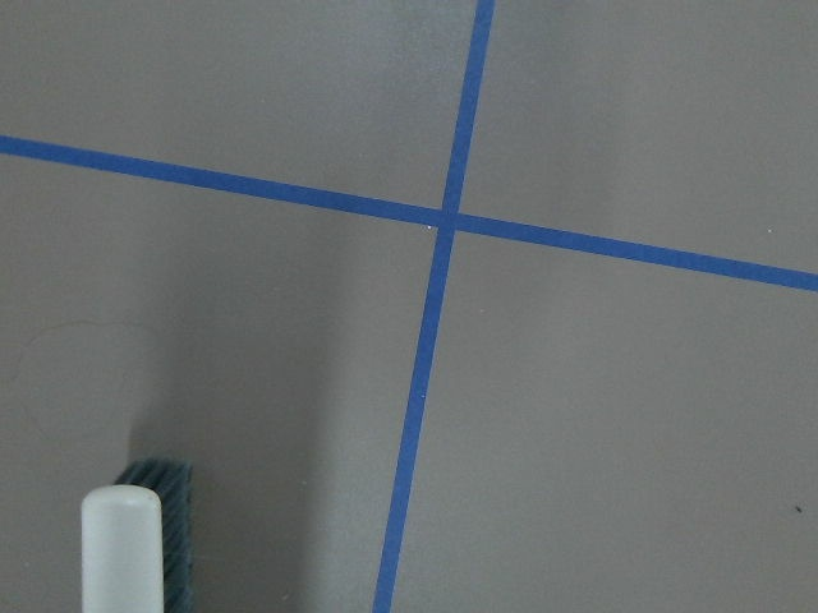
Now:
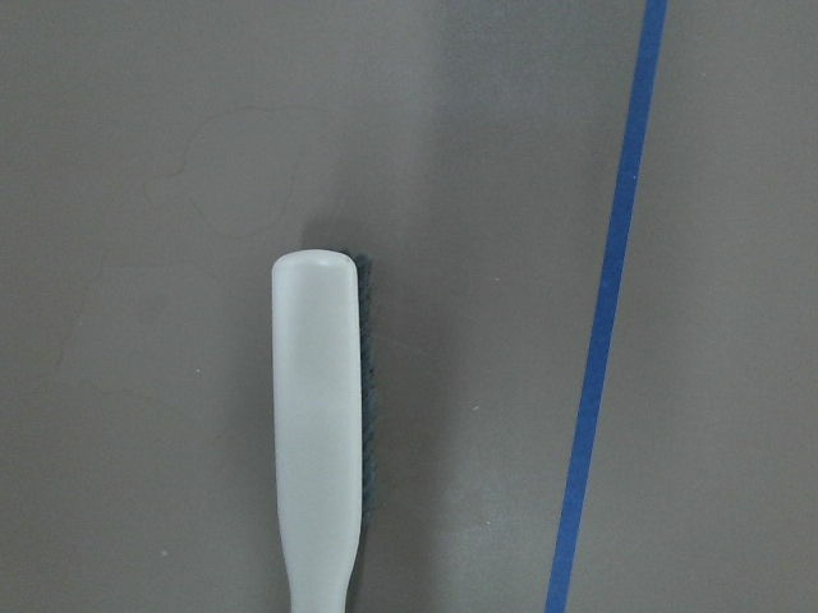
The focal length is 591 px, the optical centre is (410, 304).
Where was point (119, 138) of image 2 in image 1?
out of view
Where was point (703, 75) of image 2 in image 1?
[480, 313]
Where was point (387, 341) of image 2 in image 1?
[206, 537]
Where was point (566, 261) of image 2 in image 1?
[365, 467]
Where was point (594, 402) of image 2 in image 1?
[389, 591]
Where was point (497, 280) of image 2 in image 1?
[305, 483]
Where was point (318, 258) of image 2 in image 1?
[124, 497]
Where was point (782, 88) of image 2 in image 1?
[544, 326]
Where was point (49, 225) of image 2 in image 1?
out of view
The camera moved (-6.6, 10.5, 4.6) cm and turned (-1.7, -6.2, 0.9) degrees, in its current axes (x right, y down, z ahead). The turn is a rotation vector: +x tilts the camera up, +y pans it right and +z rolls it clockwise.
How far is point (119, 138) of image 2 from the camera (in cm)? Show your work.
Match in image 1: out of view, so can't triangulate
Depth ~ 31.7 cm
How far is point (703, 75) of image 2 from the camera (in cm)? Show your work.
Match in image 1: (480, 313)
Lens distortion: small
Corrected for the turn = (480, 313) rotated by (1.7, 6.2, -0.9) degrees = (546, 294)
Disparity in y = 294 - 75 = 219 px
Pixels from centre = 294 - 304 = -10 px
Depth = (focal length * move down - pixels from centre * move ahead) / disparity = (591 * 10.5 - (-10) * 4.6) / 219 = (6205.5 - (-46)) / 219 = 6251.5 / 219 = 28.5 cm
